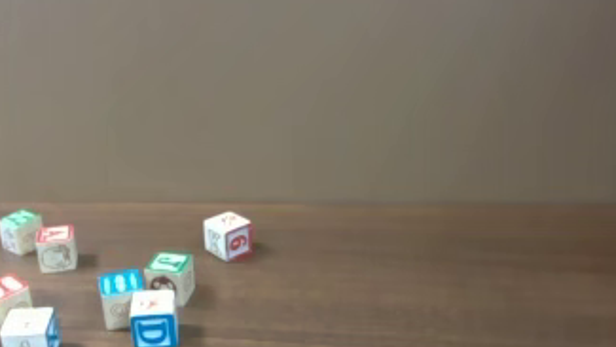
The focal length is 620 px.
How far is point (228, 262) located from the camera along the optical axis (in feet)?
1.709

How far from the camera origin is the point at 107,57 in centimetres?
58.1

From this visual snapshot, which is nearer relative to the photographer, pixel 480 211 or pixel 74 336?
pixel 74 336

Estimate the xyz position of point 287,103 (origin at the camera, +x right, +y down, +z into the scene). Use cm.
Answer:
(-2.2, -6.6, 60.1)

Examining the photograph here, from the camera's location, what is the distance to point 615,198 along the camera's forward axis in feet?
2.099

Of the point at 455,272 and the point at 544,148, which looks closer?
the point at 455,272

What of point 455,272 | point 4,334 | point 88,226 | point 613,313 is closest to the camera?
point 4,334

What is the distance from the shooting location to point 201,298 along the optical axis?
46.8 cm

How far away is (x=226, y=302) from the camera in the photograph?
0.463 metres

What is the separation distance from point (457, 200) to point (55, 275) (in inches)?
15.43

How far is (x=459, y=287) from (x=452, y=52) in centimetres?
21.6

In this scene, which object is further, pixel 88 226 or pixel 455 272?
pixel 88 226

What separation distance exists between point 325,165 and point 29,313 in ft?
1.072

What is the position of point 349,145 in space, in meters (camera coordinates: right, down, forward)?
(0.038, -0.027, 0.617)

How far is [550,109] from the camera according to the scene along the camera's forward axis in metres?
0.606

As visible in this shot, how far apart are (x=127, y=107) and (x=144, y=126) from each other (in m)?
0.025

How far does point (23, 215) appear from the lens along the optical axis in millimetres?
526

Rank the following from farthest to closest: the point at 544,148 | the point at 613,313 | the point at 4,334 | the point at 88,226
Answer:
the point at 544,148 > the point at 88,226 > the point at 613,313 > the point at 4,334

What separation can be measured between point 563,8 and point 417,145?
0.164m

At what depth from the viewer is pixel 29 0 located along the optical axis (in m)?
0.560

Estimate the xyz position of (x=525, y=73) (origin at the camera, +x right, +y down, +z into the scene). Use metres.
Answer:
(0.190, -0.088, 0.593)

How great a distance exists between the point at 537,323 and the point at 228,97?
0.330 metres

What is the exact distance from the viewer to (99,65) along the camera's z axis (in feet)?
1.918
